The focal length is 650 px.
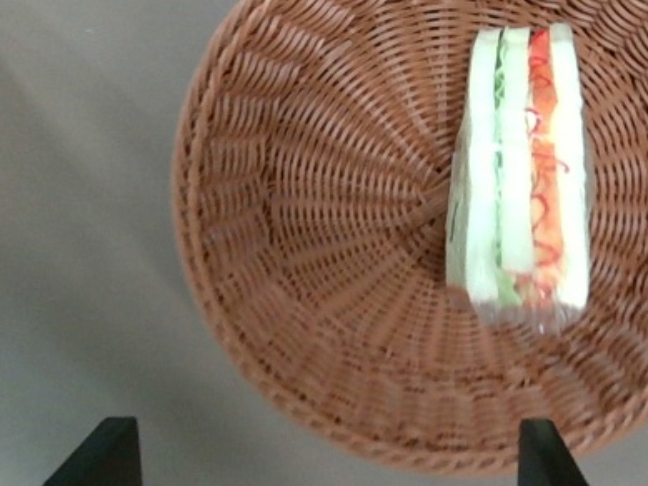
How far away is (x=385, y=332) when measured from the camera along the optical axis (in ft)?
1.248

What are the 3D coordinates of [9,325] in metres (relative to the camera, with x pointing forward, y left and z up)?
(0.435, 0.201, -0.053)

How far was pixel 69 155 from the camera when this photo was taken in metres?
0.400

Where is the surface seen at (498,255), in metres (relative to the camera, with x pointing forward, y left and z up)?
(0.247, -0.068, -0.005)

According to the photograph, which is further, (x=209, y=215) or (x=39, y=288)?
(x=39, y=288)

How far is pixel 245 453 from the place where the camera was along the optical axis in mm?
431

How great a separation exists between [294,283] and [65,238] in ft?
0.479

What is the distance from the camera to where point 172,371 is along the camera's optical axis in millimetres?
425

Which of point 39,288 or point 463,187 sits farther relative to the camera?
point 39,288

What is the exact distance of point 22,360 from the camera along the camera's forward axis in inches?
17.33

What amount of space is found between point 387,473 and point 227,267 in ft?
0.575

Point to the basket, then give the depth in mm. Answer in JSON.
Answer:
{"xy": [295, 180], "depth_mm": 368}

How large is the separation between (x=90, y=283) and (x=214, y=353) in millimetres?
88

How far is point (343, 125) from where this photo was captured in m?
0.356

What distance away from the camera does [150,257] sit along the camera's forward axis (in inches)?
16.03

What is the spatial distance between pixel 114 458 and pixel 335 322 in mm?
251

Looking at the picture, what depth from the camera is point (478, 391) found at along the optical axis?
1.224ft

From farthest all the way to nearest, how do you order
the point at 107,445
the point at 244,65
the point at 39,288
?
the point at 39,288 > the point at 244,65 > the point at 107,445
